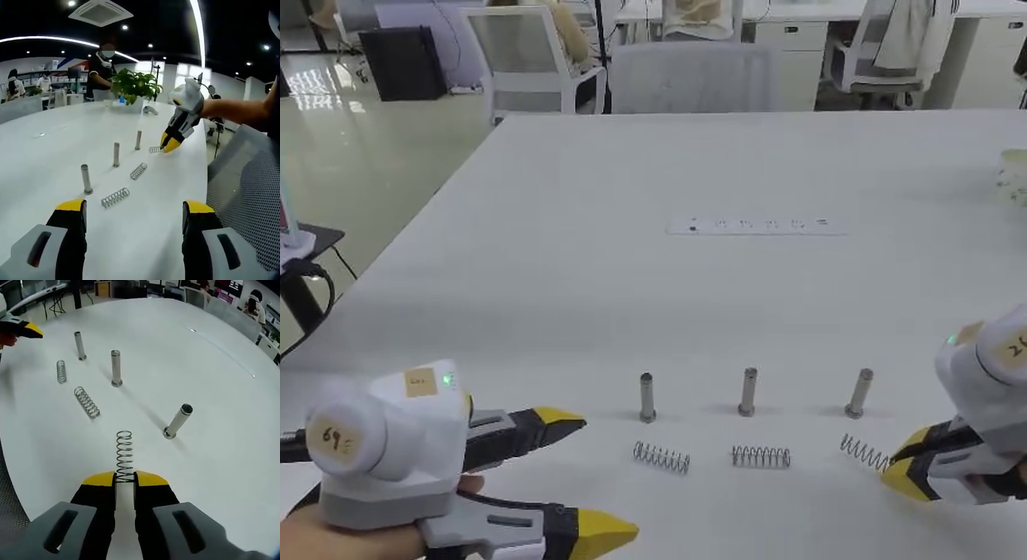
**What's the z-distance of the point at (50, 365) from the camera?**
~21.4 cm

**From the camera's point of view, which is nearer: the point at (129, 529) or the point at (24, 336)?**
the point at (129, 529)

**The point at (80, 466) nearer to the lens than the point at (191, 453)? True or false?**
true

